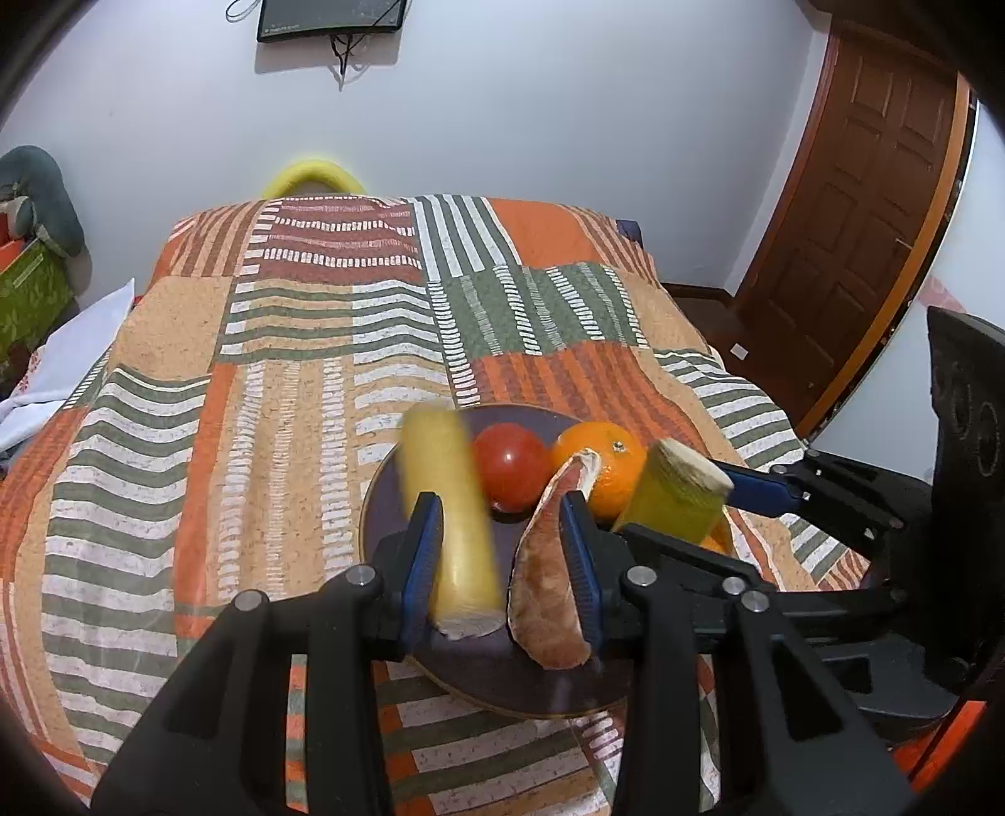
> How far is the small red tomato at (x=510, y=457) from the dark plate at (x=490, y=670)?
It's about 106 mm.
> Out of the dark plate at (x=490, y=670) and the small red tomato at (x=510, y=457), which one is the farther away?
The more distant is the small red tomato.
> Planning a pinch grasp: is the small red tomato at (x=510, y=457) narrower than the 70 mm finger gap?
yes
